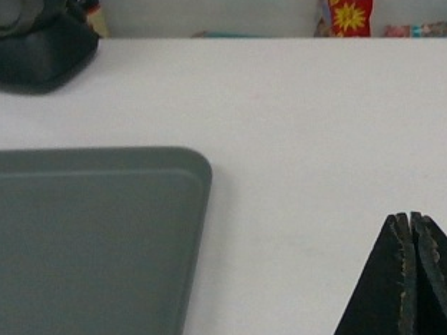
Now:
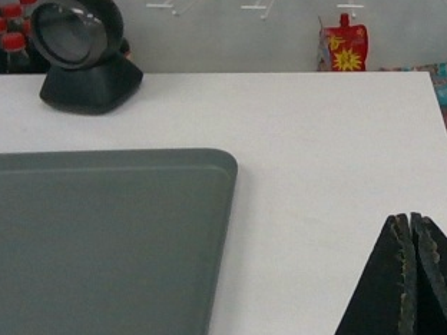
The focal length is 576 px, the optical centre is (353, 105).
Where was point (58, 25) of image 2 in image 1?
out of view
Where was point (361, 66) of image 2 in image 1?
[365, 24]
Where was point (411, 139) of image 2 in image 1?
[436, 130]
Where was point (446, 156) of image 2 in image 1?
out of view
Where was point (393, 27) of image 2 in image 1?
out of view
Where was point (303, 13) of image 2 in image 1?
out of view
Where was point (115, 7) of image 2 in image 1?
out of view
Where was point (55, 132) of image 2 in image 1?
out of view
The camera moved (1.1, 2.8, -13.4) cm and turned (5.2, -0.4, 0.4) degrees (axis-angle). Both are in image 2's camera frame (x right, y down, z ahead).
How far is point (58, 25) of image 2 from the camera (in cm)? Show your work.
Same point in image 1: out of view, so can't triangulate
Depth by eye ≈ 61.1 cm
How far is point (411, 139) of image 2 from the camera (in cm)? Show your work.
Same point in image 1: (436, 130)
Lens distortion: small
Corrected for the turn = (436, 130) rotated by (-5.2, 0.4, -0.4) degrees = (441, 182)
Disparity in y = 182 − 139 = 43 px
Pixels from centre = 182 − 105 = 77 px
Depth = (focal length × move down − pixels from centre × move ahead) ÷ disparity = (576 × 2.8 − 77 × (-13.4)) ÷ 43 = (1612.8 − (-1031.8)) ÷ 43 = 2644.6 ÷ 43 = 61.5 cm
